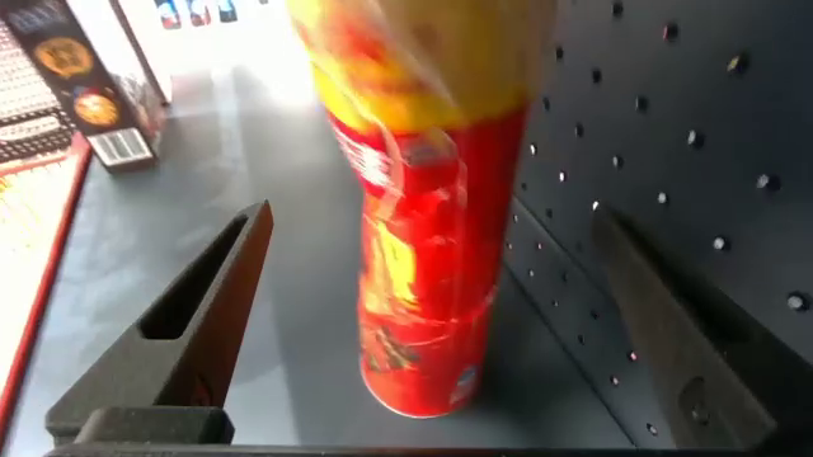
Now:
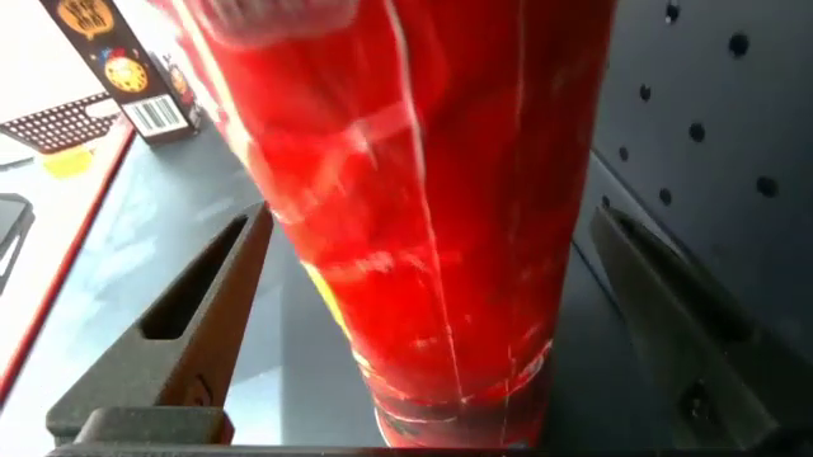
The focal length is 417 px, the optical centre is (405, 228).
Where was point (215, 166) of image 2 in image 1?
[185, 195]
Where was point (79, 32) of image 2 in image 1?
[55, 71]
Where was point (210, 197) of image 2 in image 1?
[186, 223]
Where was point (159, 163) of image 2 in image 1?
[123, 191]
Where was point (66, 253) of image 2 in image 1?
[42, 280]
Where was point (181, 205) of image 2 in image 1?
[157, 231]
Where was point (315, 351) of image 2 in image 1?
[309, 346]
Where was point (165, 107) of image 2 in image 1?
[132, 139]
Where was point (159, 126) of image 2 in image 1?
[123, 156]
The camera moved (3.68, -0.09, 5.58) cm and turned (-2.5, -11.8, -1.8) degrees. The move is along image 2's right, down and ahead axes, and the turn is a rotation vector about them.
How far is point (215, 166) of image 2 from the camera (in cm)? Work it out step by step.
Same point in image 1: (185, 195)
Lens distortion: small
Without the rotation = (185, 195) rotated by (2.5, 11.8, 1.8) degrees = (286, 175)
Parallax in x = 286 - 215 = 71 px
Pixels from centre = 286 - 405 = -119 px
Depth = (focal length * move right - pixels from centre * move ahead) / parallax = (417 * 3.68 - (-119) * 5.58) / 71 = (1534.56 - (-664.02)) / 71 = 2198.58 / 71 = 31.0 cm
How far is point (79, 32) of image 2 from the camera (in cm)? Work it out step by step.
Same point in image 1: (55, 71)
Lens distortion: small
Without the rotation = (55, 71) rotated by (2.5, 11.8, 1.8) degrees = (182, 64)
Parallax in x = 182 - 79 = 103 px
Pixels from centre = 182 - 405 = -223 px
Depth = (focal length * move right - pixels from centre * move ahead) / parallax = (417 * 3.68 - (-223) * 5.58) / 103 = (1534.56 - (-1244.34)) / 103 = 2778.9 / 103 = 27.0 cm
